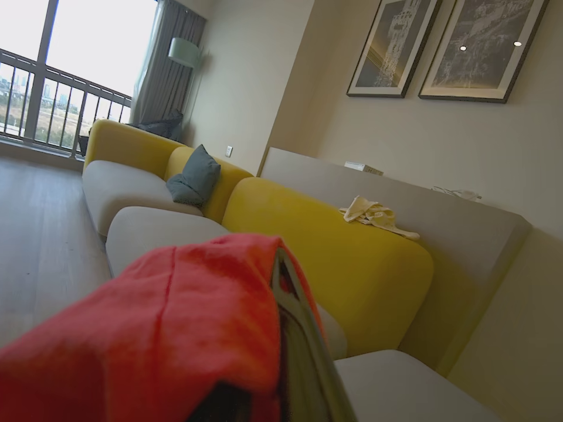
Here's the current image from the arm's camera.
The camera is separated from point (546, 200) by 112cm.
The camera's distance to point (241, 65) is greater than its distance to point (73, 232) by 88cm.
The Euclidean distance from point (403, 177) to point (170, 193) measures 136cm.
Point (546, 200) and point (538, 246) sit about 18cm from each other.
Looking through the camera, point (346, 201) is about 137cm away.
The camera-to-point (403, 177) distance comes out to 157cm.
